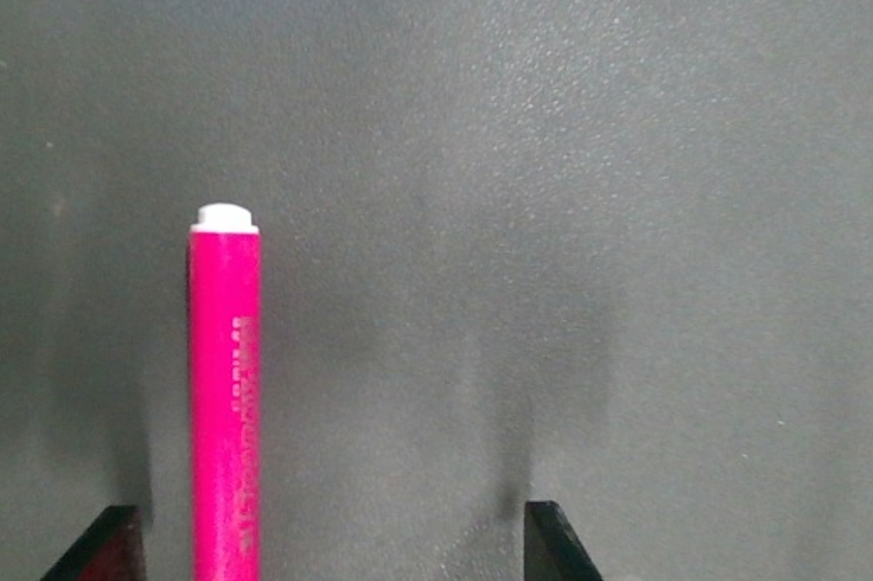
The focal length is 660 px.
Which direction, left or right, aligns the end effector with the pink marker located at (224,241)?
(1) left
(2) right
1

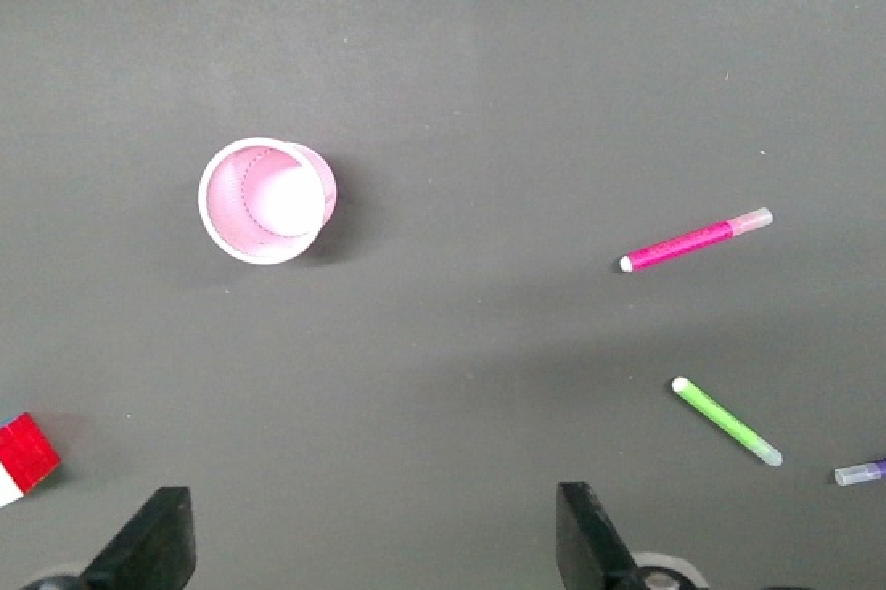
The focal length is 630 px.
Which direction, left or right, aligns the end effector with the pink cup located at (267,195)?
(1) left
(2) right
1

